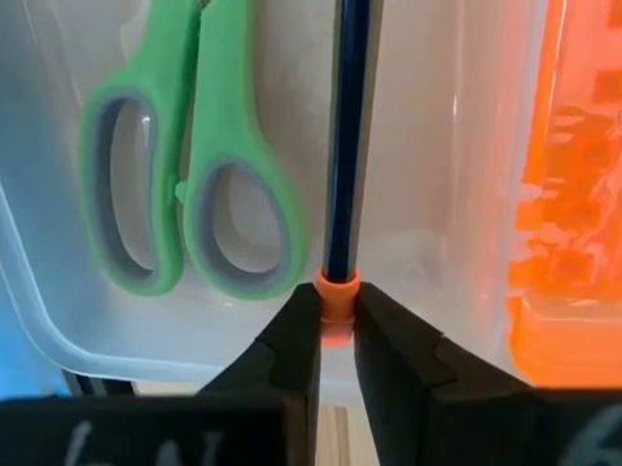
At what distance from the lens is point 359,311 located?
0.095 m

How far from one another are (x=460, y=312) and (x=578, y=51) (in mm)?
78

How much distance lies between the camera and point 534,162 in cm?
11.4

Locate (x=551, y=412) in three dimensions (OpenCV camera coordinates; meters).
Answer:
(0.020, 0.015, 0.036)

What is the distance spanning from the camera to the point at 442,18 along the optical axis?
103 mm

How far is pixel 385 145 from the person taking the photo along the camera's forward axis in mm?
118

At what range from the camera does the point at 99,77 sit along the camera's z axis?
0.393 feet

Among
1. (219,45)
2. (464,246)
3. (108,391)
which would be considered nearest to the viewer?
(219,45)

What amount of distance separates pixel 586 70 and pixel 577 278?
5.9 cm

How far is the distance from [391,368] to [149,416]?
4.9cm

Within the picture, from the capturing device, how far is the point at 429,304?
13.6 centimetres

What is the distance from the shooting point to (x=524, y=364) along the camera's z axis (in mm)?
138

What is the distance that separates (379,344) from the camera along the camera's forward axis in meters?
0.081

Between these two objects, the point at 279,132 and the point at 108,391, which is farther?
the point at 108,391

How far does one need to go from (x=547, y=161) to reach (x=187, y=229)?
0.336 ft

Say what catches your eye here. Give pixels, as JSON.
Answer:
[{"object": "clear box", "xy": [1, 233]}]

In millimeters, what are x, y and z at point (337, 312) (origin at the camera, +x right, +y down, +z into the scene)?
(6, 19, 100)

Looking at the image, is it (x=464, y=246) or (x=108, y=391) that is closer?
(x=464, y=246)
